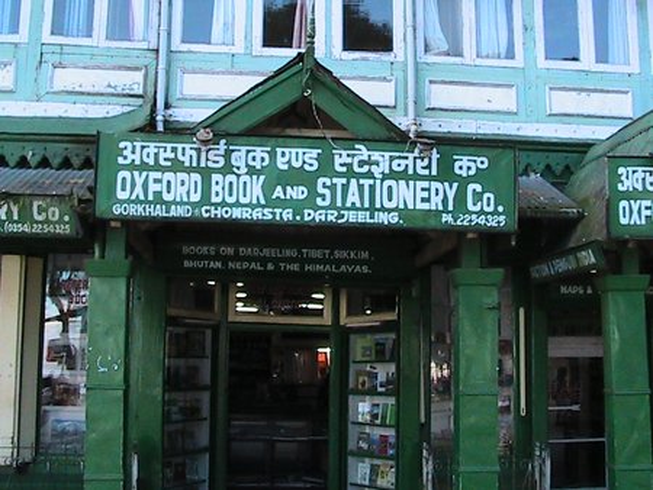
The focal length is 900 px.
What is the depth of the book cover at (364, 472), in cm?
1052.3
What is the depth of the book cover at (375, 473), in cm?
1044.5
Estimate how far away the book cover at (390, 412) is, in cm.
1038.3
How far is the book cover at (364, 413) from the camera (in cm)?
1063.7
